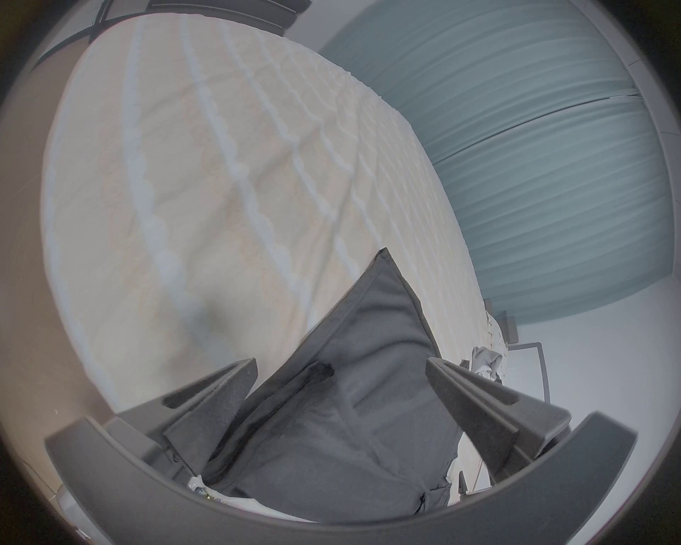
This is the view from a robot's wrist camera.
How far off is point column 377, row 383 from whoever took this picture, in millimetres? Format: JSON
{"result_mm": 181}

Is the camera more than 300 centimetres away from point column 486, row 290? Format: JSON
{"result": false}

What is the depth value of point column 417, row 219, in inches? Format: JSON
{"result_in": 16.1}

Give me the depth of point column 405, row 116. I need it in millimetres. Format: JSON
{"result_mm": 1145}

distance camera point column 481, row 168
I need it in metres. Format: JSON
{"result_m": 1.031}

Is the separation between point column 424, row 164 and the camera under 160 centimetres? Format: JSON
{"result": true}

